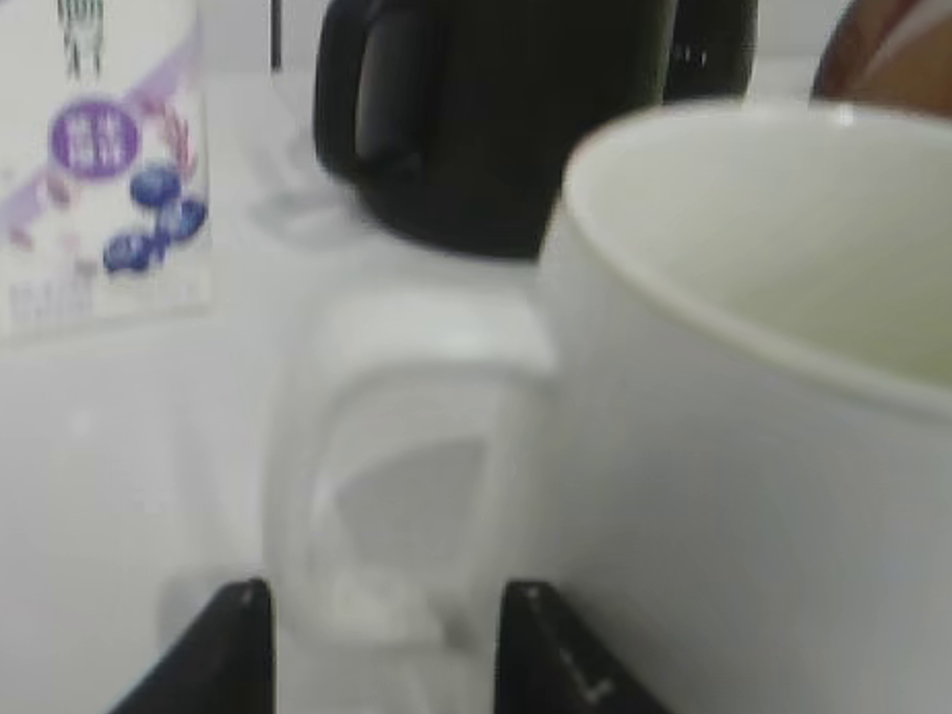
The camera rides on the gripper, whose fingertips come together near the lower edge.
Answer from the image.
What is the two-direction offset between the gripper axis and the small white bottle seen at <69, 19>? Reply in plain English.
To line the gripper up with the small white bottle seen at <69, 19> in its own frame, it should move 2.4 in to the left and 2.8 in up.
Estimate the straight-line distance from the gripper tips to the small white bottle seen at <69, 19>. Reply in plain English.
The small white bottle seen at <69, 19> sits 5.8 in from the gripper's fingertips.
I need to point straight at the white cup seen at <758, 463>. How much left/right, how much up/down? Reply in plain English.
The lateral and vertical move bringing the gripper in line with the white cup seen at <758, 463> is 1.3 in to the right and 1.4 in up.
